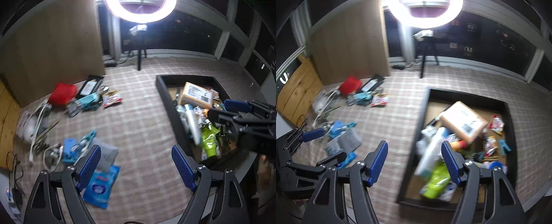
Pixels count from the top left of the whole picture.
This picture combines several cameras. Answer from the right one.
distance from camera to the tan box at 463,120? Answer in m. Roughly 0.262 m.
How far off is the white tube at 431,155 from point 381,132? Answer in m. Estimated: 0.175 m.
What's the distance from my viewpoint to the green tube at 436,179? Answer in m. It's about 0.197 m away.
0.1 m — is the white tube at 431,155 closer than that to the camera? no
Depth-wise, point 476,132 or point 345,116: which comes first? Point 476,132, I think.
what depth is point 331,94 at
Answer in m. The depth is 0.434 m.
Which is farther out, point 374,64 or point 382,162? That would be point 374,64.
